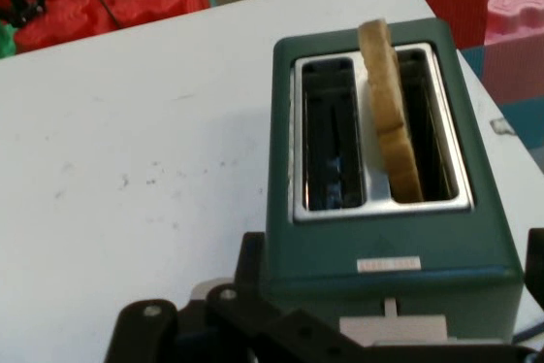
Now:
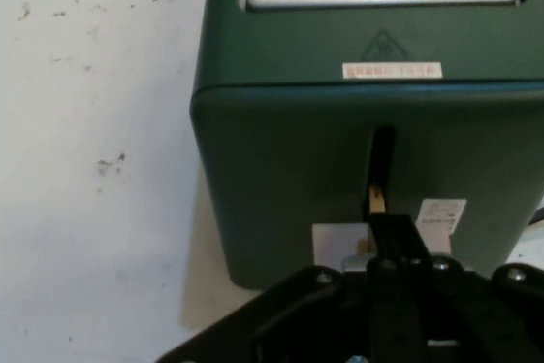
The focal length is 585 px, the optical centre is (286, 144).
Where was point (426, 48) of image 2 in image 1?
[410, 246]
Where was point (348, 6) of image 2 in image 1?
[358, 217]
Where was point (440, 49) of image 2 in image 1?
[419, 246]
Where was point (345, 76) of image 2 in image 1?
[359, 269]
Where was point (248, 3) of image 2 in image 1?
[294, 218]
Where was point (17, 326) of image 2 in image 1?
out of view
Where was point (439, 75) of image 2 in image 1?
[419, 266]
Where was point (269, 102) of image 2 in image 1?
[311, 289]
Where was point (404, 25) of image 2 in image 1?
[395, 230]
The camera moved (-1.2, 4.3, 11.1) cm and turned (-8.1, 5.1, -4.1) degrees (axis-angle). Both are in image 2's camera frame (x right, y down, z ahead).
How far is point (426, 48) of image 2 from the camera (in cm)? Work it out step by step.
Match in image 1: (410, 246)
Lens distortion: small
Corrected for the turn = (410, 246) rotated by (8.1, -5.1, 4.1) degrees = (351, 168)
Parallax in y = 168 − 48 = 120 px
Pixels from centre = 168 − 144 = 24 px
Depth = (focal length × move down − pixels from centre × move ahead) ÷ parallax = (585 × 4.3 − 24 × 11.1) ÷ 120 = (2515.5 − 266.4) ÷ 120 = 2249.1 ÷ 120 = 18.7 cm
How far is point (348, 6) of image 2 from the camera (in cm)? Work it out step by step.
Match in image 1: (358, 217)
Lens distortion: small
Corrected for the turn = (358, 217) rotated by (8.1, -5.1, 4.1) degrees = (303, 137)
Parallax in y = 137 − 6 = 131 px
Pixels from centre = 137 − 144 = -7 px
Depth = (focal length × move down − pixels from centre × move ahead) ÷ parallax = (585 × 4.3 − (-7) × 11.1) ÷ 131 = (2515.5 − (-77.7)) ÷ 131 = 2593.2 ÷ 131 = 19.8 cm
